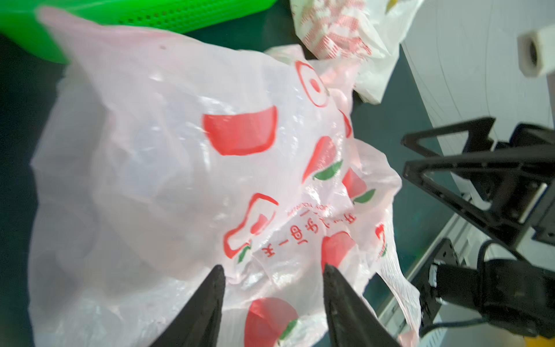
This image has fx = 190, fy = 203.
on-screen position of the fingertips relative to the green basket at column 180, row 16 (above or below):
below
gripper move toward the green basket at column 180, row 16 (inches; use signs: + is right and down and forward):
[-4, -5, 6]
